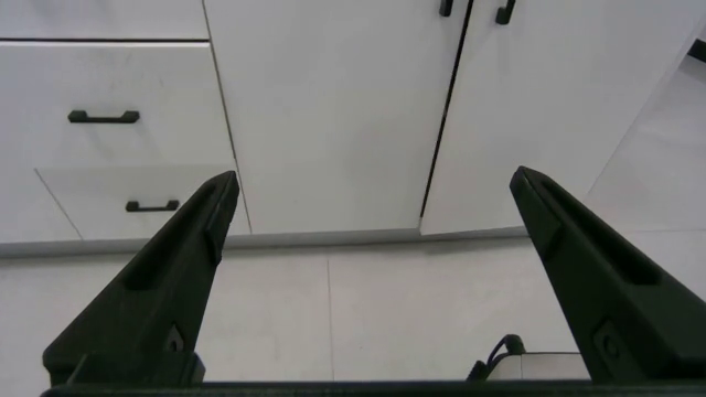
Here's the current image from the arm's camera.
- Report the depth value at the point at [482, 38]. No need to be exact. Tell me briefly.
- The distance between the lens and the point at [482, 38] is 57 cm.
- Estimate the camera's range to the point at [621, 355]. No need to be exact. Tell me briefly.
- The point at [621, 355] has a depth from the camera of 8 cm.
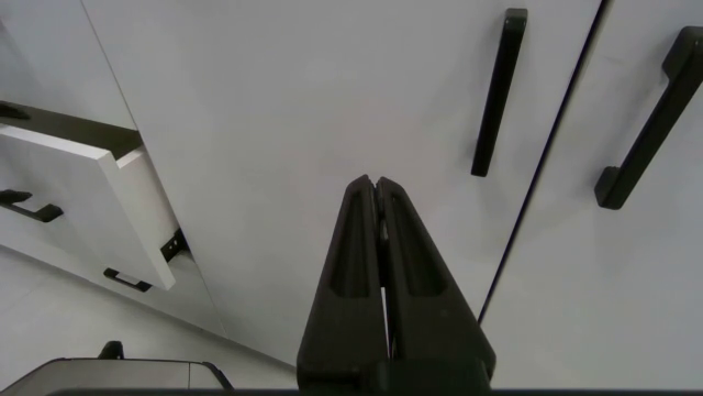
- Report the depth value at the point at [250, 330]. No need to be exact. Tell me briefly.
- The distance between the lens and the point at [250, 330] is 60 cm.
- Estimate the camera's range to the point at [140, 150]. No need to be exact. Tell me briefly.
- The point at [140, 150] has a depth from the camera of 40 cm.
